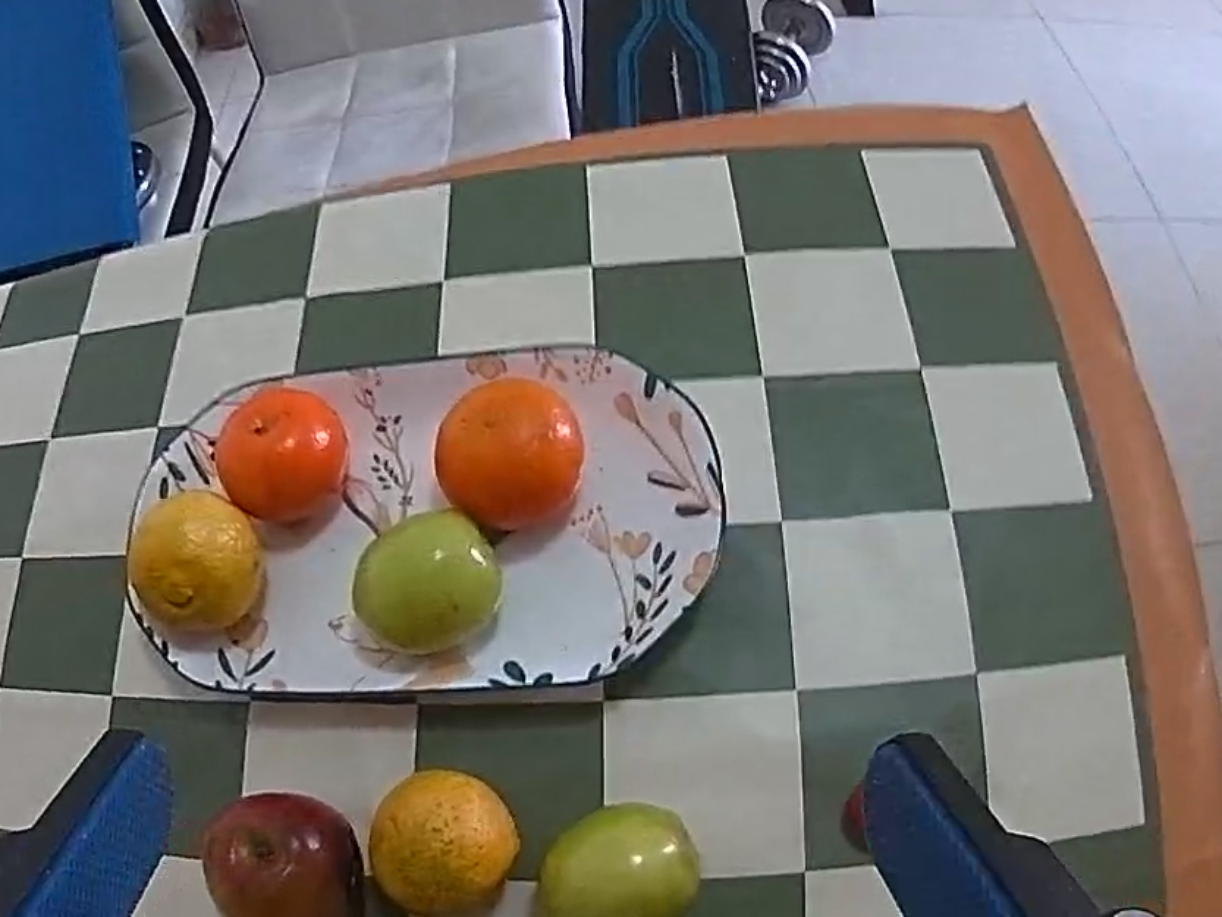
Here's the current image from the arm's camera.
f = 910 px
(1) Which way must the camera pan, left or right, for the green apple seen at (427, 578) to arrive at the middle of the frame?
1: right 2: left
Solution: 2
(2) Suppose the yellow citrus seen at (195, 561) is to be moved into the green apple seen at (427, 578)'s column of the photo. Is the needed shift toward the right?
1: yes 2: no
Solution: 1
